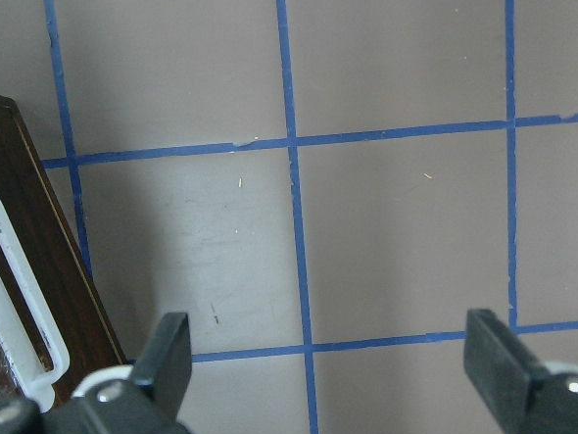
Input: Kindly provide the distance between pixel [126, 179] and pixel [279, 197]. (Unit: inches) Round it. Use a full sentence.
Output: Between pixel [126, 179] and pixel [279, 197], the distance is 7 in.
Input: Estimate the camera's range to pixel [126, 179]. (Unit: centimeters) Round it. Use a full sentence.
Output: From the viewpoint of this photo, pixel [126, 179] is 50 cm away.
